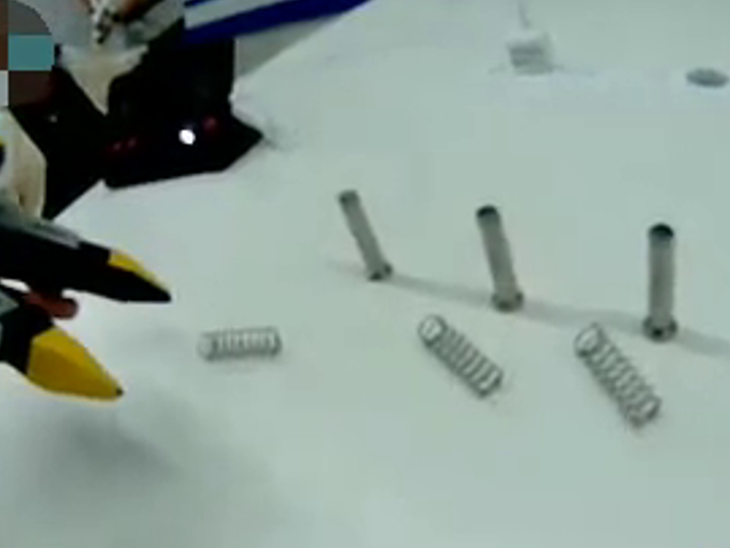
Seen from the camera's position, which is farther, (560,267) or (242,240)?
(242,240)

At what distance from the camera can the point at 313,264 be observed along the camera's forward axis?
14.81 inches

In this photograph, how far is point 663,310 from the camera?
0.746 feet

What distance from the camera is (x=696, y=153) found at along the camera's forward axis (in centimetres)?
33.3

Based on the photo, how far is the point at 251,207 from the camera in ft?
1.560

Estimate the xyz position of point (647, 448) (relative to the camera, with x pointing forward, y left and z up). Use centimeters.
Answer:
(19.8, -11.2, -6.8)

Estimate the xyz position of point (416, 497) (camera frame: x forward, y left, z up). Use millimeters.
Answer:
(219, -21, -91)

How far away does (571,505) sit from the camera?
192mm

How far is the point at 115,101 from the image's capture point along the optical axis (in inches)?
25.28

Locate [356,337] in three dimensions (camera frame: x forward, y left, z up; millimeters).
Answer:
(306, 4, -34)

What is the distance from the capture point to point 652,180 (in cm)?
32.6

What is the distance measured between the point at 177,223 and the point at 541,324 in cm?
35.9

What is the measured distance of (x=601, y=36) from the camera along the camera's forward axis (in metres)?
0.543

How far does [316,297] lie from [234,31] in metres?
3.471

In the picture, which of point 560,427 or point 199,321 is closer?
point 560,427

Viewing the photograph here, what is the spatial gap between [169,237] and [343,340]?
25.4cm

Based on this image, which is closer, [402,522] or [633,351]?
[402,522]

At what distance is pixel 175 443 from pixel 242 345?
0.069 meters

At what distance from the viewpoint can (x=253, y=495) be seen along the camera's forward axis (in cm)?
24.6

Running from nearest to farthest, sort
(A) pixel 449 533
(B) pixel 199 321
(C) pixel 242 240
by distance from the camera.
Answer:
(A) pixel 449 533 → (B) pixel 199 321 → (C) pixel 242 240

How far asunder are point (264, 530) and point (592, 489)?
0.456 feet

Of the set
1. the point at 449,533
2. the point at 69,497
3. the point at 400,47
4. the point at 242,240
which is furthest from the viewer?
the point at 400,47

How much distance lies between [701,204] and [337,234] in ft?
0.785
